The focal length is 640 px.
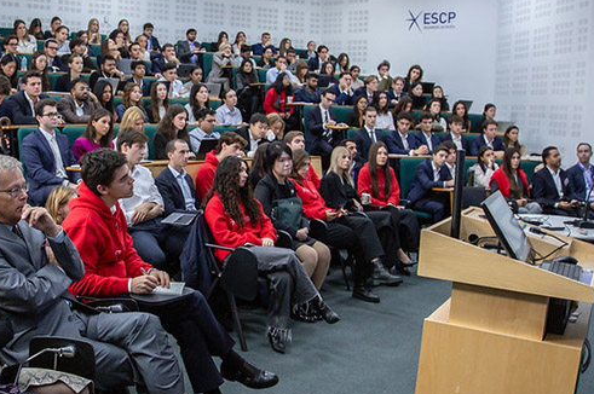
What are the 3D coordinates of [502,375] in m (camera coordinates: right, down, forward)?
(0.69, 0.60, 2.18)

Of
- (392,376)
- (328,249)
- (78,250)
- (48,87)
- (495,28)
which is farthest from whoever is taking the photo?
(495,28)

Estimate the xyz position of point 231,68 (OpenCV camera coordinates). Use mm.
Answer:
(-1122, -2206, 11077)

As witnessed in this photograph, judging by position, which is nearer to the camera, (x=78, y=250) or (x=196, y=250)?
(x=78, y=250)

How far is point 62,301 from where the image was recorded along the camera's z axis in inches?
103

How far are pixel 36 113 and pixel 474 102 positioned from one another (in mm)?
9187

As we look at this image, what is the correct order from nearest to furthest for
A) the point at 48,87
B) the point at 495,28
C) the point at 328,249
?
the point at 328,249 → the point at 48,87 → the point at 495,28

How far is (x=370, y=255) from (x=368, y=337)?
42.5 inches

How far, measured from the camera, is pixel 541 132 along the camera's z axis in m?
10.3

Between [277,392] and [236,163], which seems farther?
[236,163]

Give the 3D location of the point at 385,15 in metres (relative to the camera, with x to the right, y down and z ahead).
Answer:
(1.91, -3.94, 14.08)

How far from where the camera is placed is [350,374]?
3576 mm

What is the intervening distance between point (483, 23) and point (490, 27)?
7.0 inches

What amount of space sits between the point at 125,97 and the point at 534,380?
5.73 m

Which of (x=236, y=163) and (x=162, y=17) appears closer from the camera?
(x=236, y=163)

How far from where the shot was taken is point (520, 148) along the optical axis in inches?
323

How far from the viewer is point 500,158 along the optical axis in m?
8.55

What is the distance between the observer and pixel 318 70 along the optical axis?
12940mm

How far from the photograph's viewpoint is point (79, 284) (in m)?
2.89

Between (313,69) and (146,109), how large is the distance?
21.2 feet

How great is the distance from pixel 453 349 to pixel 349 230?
9.88 ft

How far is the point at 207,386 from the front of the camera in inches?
112

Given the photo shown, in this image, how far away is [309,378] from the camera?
11.5 ft
